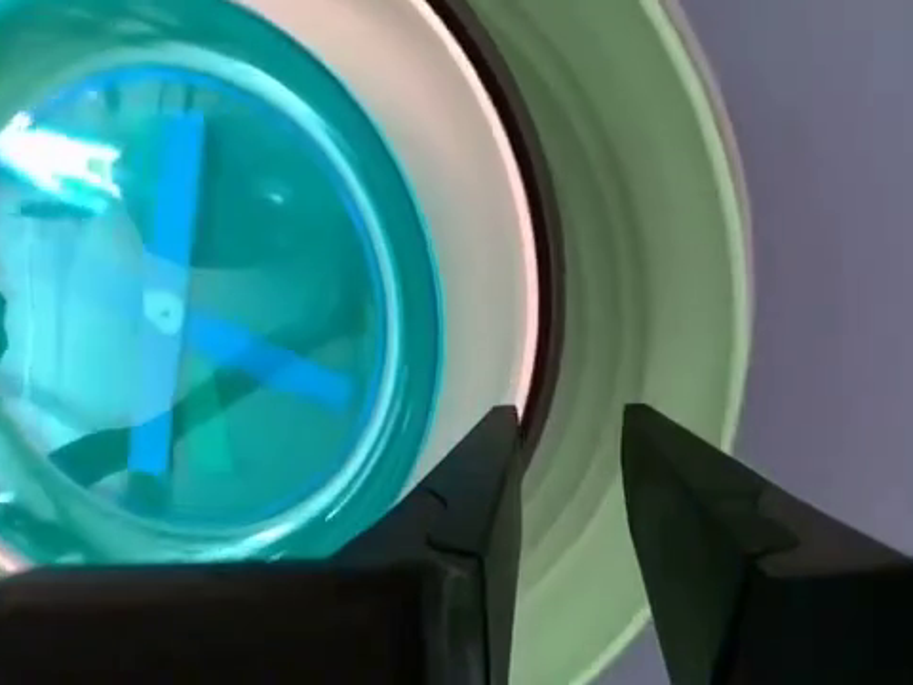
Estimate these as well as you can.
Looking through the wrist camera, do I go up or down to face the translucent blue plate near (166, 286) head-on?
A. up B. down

A. up

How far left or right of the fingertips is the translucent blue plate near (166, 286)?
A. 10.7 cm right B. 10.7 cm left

B. 10.7 cm left

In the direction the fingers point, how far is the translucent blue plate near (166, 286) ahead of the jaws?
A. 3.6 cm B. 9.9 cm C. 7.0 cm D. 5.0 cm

C. 7.0 cm

